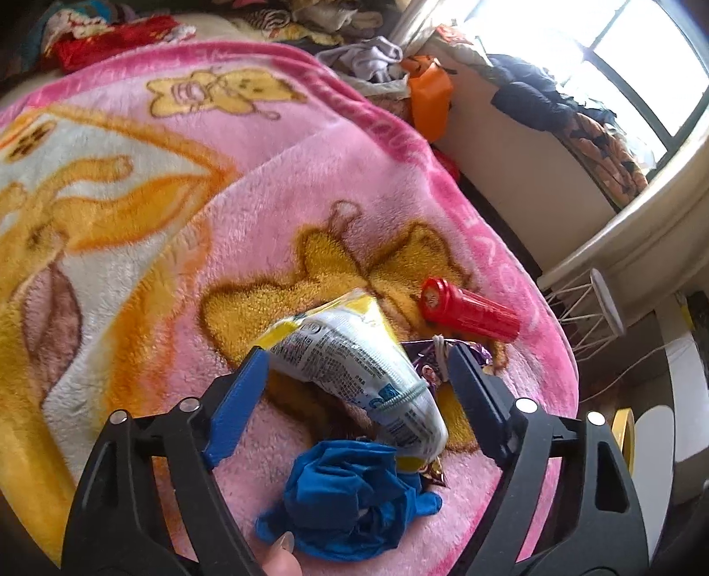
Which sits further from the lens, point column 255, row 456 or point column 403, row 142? point column 403, row 142
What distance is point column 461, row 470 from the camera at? roughly 13.9 centimeters
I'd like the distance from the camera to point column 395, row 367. roughly 11.6 centimeters
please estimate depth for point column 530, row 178 roughly 111.6 centimeters
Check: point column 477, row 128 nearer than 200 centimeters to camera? yes
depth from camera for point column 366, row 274 roughly 19.2 centimeters
